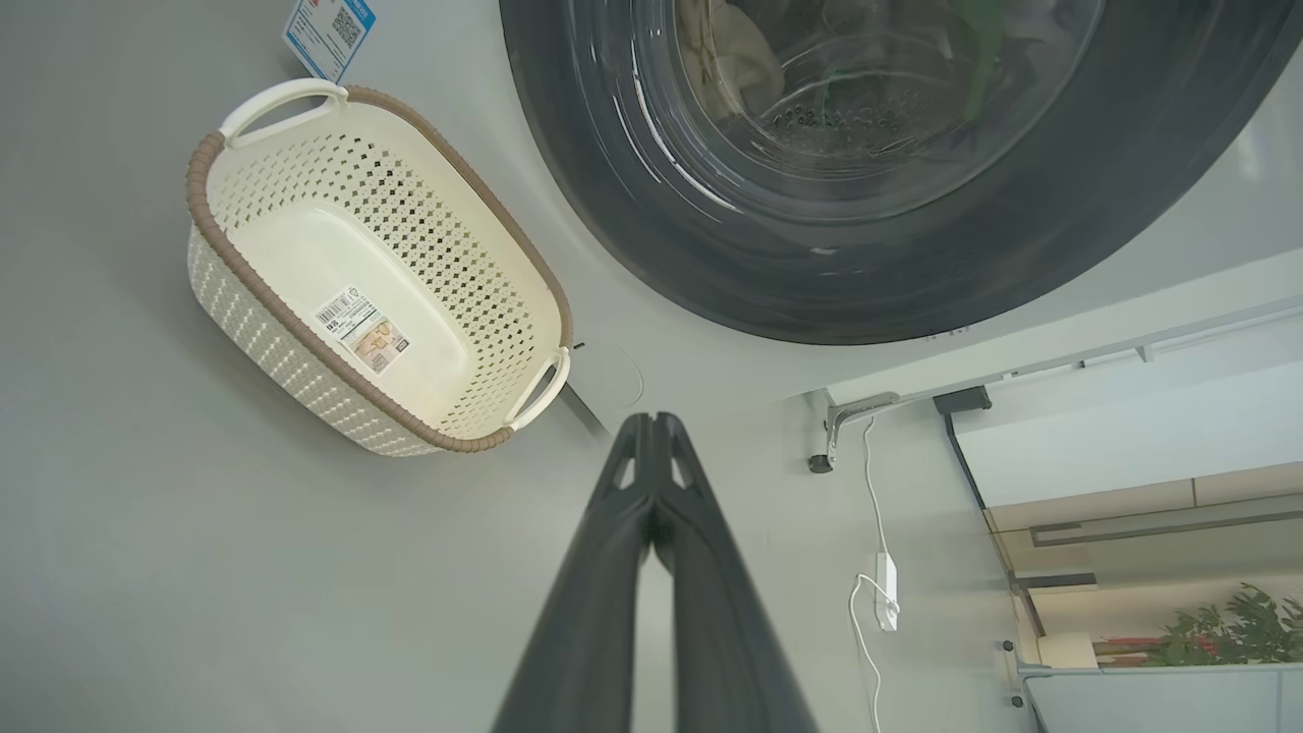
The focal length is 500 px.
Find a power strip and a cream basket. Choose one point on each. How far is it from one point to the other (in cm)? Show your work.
Power strip: pixel (887, 590), depth ≈ 145.4 cm
Cream basket: pixel (253, 205), depth ≈ 41.6 cm
Gap in the image plane ≈ 133.2 cm
Depth gap = 145.4 − 41.6 = 103.8 cm
Distance = √(gap in the image plane² + depth gap²) = √(133.2² + 103.8²) = 168.9 cm
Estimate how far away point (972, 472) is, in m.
3.43
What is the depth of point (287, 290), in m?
0.44
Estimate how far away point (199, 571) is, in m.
0.34
